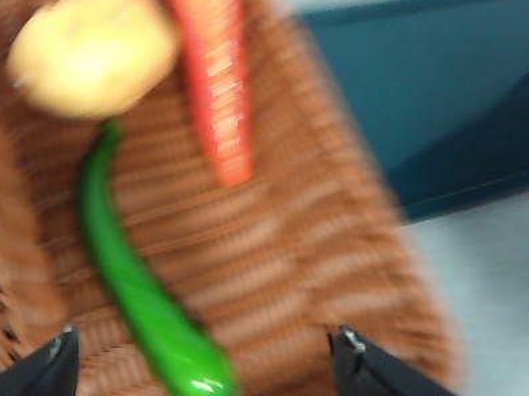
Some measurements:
In reality, the potato at [98, 48] is 6.2 centimetres wide.
Physically, the potato at [98, 48] is about 9.0 centimetres in length.
The real-world distance between the potato at [98, 48] and the pepper at [195, 372] is approximately 16.4 centimetres.
From the viewpoint of this photo, the pepper at [195, 372] is 27.2 centimetres away.
